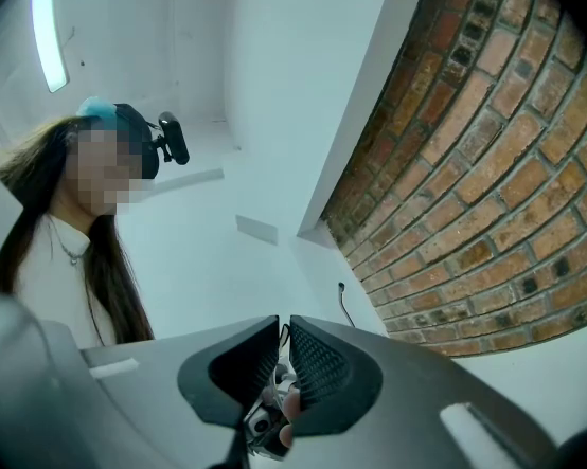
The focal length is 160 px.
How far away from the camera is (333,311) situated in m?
0.59

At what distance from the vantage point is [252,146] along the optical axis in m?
0.89

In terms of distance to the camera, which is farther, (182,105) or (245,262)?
(182,105)

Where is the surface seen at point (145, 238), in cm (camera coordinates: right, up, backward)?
(-78.8, -1.8, -66.6)

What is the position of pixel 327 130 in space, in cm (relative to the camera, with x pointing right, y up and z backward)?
(8.9, 26.5, -36.4)

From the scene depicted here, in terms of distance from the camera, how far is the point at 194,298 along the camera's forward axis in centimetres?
58.6

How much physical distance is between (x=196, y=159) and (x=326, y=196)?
1052 millimetres

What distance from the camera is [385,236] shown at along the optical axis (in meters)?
0.48

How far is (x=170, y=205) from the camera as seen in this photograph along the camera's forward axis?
799mm

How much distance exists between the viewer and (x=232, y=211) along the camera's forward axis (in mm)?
845

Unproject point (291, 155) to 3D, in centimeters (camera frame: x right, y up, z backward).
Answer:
(-0.5, 28.8, -54.6)

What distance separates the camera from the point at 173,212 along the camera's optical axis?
2.565 feet

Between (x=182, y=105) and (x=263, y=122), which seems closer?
(x=263, y=122)

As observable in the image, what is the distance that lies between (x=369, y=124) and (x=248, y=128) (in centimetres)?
76.5

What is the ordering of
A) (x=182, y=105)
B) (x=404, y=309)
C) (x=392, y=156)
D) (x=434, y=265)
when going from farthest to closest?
(x=182, y=105), (x=404, y=309), (x=392, y=156), (x=434, y=265)

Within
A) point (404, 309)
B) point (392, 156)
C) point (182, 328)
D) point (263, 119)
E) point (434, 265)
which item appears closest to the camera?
point (434, 265)

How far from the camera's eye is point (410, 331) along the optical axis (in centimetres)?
43.1

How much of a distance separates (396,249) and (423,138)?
32.0 centimetres

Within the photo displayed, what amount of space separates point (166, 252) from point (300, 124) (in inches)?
31.71

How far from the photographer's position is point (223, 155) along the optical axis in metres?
1.09

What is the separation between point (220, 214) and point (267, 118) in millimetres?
539

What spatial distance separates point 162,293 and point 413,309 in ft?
3.19

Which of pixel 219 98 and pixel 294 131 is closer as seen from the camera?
pixel 294 131
